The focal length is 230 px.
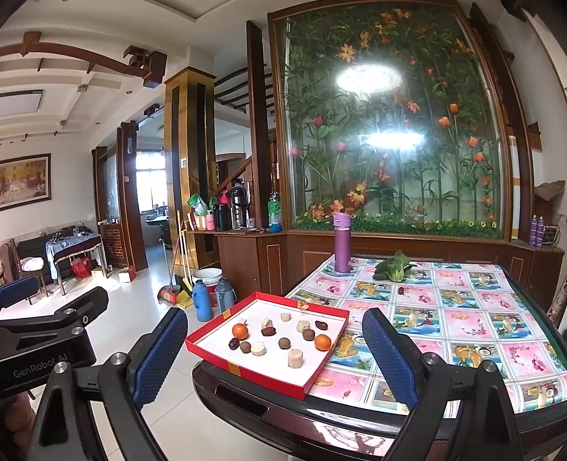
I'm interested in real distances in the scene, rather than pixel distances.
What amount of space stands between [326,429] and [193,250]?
221.8 centimetres

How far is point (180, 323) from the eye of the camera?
4.05 inches

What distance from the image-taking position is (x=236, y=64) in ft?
8.411

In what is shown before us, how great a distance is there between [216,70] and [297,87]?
5.878 ft

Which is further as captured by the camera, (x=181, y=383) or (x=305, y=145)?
(x=305, y=145)

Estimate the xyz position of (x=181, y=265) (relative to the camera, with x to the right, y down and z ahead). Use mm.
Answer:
(-1092, 372, 2319)

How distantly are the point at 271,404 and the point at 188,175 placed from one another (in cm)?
221.8

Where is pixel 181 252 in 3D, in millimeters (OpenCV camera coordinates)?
(-1077, 221, 2291)

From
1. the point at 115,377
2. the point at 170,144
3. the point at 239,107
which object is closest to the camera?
the point at 115,377

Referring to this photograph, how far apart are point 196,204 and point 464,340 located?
85.16 inches

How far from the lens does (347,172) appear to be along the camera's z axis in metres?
1.635

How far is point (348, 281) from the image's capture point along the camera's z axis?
2.480ft

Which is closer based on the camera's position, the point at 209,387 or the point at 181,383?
the point at 209,387

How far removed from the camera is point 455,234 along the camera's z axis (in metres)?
1.331

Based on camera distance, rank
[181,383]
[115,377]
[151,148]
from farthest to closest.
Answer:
[151,148] → [181,383] → [115,377]

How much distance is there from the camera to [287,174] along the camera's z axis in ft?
5.942

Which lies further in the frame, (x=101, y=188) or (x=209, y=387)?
(x=101, y=188)

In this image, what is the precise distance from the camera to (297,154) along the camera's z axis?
177.9 cm

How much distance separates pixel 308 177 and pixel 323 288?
1226 millimetres

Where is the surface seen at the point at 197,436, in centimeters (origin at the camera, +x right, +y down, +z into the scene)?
(-39.4, 95.3, 71.0)

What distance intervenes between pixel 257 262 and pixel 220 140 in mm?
4777

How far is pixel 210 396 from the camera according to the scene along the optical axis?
0.319m

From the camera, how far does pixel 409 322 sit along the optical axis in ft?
1.524
